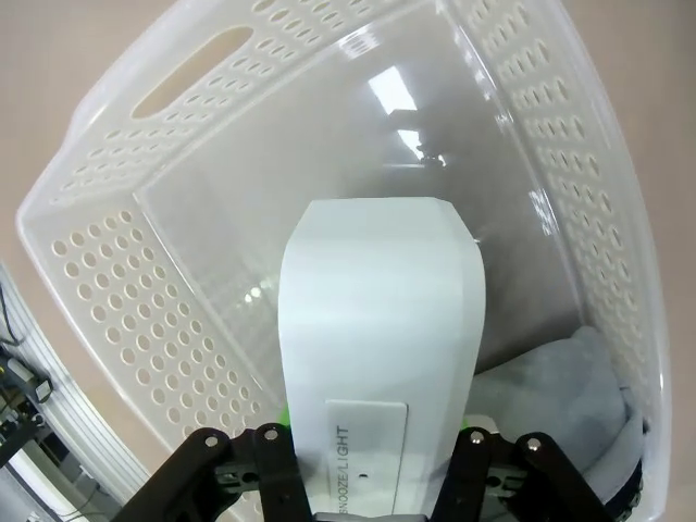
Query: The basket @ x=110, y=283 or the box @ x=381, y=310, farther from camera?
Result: The basket
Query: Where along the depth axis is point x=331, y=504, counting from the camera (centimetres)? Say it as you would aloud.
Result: Twelve centimetres
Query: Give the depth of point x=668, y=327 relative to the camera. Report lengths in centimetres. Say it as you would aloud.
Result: Seventeen centimetres
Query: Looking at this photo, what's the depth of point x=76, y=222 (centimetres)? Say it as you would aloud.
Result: Fifteen centimetres
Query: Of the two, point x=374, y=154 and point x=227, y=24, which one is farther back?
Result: Point x=374, y=154
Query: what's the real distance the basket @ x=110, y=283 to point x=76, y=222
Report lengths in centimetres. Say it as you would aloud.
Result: Three centimetres
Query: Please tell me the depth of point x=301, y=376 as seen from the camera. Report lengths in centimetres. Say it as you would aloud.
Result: Nine centimetres
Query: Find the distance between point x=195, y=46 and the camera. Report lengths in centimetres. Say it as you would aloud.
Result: Ten centimetres
